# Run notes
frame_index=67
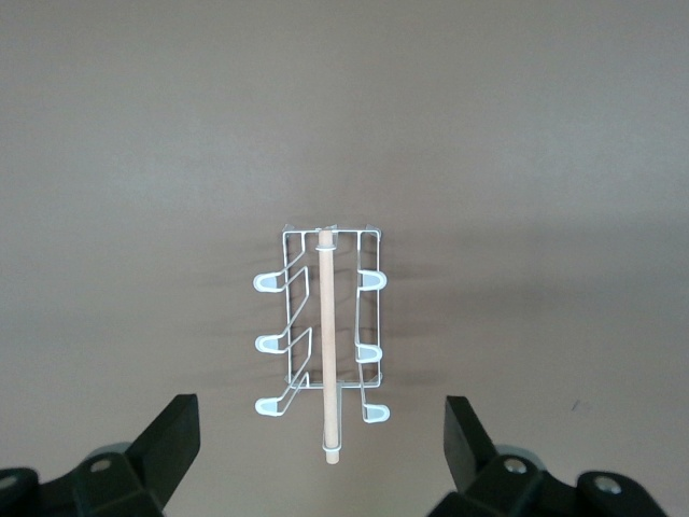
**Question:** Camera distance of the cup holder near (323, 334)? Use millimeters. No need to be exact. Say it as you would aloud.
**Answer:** Four hundred twenty-four millimetres.

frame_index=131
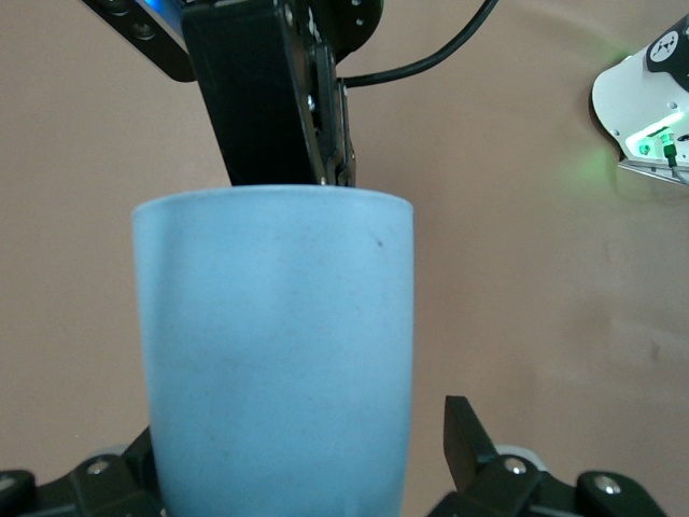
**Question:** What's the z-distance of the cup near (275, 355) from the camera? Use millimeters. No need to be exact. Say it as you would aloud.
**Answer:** Ninety-one millimetres.

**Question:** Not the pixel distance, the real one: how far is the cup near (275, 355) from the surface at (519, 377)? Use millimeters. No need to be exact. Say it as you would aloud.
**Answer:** Four hundred ninety millimetres.

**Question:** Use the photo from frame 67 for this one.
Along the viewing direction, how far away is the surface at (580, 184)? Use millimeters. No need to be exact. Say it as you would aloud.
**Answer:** Five hundred seventy-one millimetres.

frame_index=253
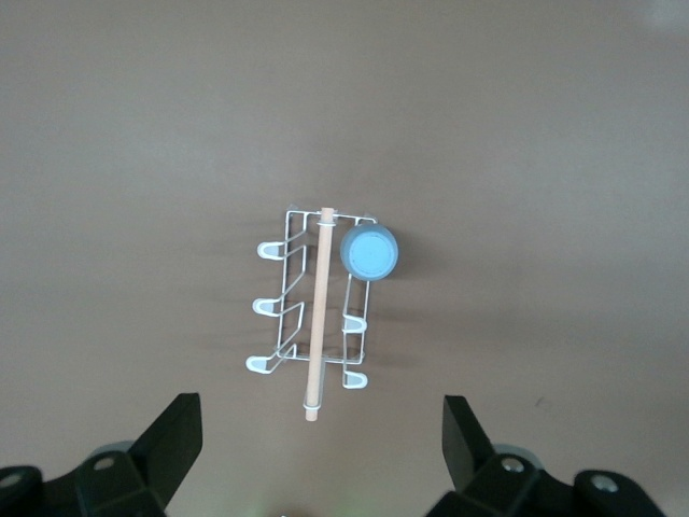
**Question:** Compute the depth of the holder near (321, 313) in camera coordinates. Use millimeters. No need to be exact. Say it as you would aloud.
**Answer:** Four hundred seventy-five millimetres.

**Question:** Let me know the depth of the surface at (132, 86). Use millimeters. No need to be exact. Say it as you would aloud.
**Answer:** Six hundred one millimetres.

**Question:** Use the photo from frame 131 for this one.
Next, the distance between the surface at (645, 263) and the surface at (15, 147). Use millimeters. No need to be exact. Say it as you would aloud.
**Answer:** Eight hundred six millimetres.

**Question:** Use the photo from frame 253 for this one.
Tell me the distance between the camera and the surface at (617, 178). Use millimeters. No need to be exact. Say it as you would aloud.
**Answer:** Six hundred eighteen millimetres.

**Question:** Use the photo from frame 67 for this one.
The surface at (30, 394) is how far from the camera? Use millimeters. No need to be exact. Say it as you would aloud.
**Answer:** Six hundred eighteen millimetres.

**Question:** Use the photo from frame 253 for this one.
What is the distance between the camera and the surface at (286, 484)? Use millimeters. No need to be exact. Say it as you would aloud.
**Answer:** Six hundred ninety-six millimetres.

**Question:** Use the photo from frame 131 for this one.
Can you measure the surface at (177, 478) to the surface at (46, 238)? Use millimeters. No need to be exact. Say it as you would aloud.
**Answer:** Four hundred thirty-two millimetres.

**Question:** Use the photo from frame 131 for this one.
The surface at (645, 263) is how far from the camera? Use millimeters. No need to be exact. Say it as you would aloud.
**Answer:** Five hundred ninety-four millimetres.

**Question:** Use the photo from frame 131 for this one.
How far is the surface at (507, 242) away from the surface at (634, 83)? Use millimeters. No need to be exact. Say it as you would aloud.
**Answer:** Two hundred ninety-one millimetres.

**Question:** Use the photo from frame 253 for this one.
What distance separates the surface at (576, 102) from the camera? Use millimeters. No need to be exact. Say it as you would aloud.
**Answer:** Six hundred two millimetres.

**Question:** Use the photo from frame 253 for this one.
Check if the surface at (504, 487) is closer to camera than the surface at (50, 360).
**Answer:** Yep.

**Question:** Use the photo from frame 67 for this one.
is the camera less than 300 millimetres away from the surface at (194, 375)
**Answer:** Nope.

